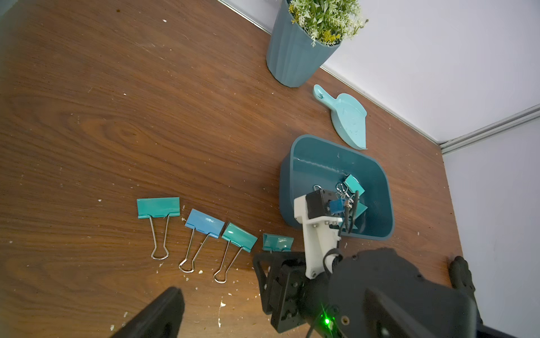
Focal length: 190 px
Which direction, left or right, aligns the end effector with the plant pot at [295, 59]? right
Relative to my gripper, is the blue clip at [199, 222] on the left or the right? left
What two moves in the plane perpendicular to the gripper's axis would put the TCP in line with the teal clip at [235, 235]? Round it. left by 5 cm; down by 12 cm
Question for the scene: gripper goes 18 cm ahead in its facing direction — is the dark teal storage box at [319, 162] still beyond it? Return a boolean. true
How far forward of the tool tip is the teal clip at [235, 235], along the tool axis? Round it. 17 cm
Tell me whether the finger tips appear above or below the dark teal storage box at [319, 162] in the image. below
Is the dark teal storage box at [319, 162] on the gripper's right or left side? right
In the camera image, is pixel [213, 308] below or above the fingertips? below
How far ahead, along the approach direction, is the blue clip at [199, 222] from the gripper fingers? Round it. 16 cm
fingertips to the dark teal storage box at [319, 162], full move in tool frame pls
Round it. right by 11 cm; down by 7 cm; forward by 33 cm
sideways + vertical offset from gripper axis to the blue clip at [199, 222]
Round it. left by 10 cm; down by 9 cm
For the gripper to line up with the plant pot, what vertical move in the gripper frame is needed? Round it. up by 12 cm
